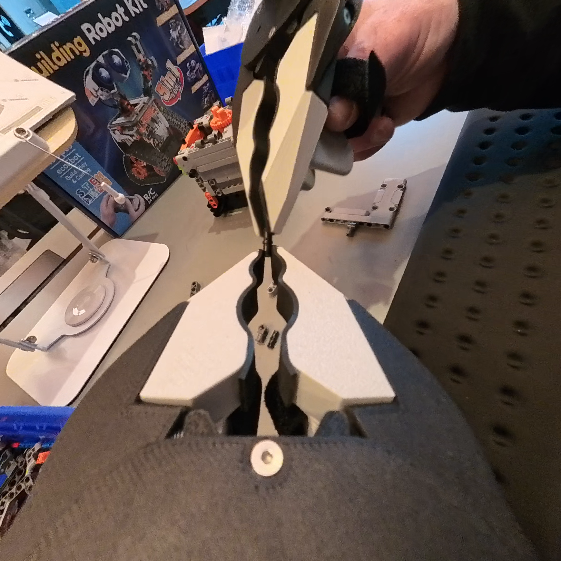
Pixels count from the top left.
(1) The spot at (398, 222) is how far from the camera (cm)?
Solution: Somewhere near 25.8cm.
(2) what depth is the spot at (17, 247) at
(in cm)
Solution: The camera is 253.5cm from the spot at (17, 247).
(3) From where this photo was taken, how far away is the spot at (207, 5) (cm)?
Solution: The spot at (207, 5) sits about 187.2cm away.
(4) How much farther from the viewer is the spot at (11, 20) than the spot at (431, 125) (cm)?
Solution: Approximately 384.5cm.
